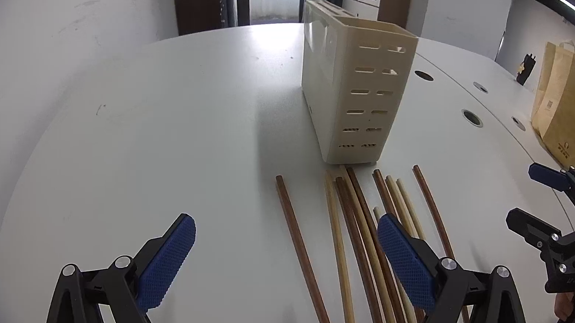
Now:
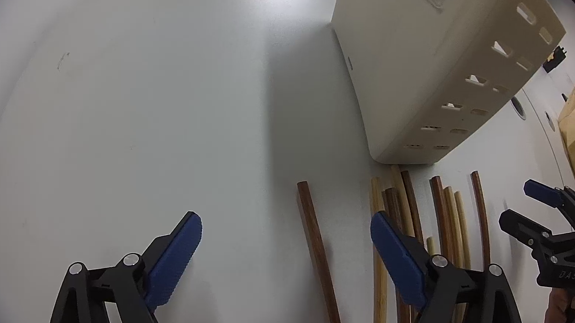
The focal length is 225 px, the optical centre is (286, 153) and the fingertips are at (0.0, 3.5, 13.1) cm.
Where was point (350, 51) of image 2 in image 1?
[310, 102]
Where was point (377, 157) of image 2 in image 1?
[326, 160]
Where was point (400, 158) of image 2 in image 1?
[341, 157]
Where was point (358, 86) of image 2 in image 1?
[316, 123]
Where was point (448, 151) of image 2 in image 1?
[381, 149]
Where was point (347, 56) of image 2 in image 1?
[309, 106]
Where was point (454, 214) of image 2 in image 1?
[398, 197]
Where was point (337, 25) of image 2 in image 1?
[303, 86]
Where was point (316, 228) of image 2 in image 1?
[294, 219]
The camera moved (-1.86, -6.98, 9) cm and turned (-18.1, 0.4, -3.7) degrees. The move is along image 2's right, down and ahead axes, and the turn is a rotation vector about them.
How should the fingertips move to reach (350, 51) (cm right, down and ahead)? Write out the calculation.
In image 1: (310, 102)
Lens distortion: too large to triangulate
Depth by eye ≈ 19.2 cm
Right of the camera ≈ 6.1 cm
Down from the camera ≈ -9.7 cm
Offset = (right, down, depth) - fingertips = (6.1, -9.7, 19.2) - (0.0, 3.5, 13.1) = (6.1, -13.2, 6.1) cm
Would the fingertips close on that exact spot? no
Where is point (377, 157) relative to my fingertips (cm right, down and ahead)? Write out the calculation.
In image 1: (326, 160)
Lens distortion: small
With the camera's turn undone = (326, 160) rotated by (18.1, -0.4, 3.7) degrees = (328, 90)
Shift in y = 90 - 157 = -67 px
Pixels from centre = 90 - 153 = -63 px
Depth = (focal length · move down - pixels from centre · move ahead) / shift = (225 · (-6.98) - (-63) · 9) / (-67) = (-1570.5 - (-567)) / (-67) = -1003.5 / (-67) = 15.0 cm
Right of the camera ≈ 6.4 cm
Down from the camera ≈ 0.3 cm
Offset = (right, down, depth) - fingertips = (6.4, 0.3, 15.0) - (0.0, 3.5, 13.1) = (6.4, -3.2, 1.9) cm
Would the fingertips close on that exact spot? no
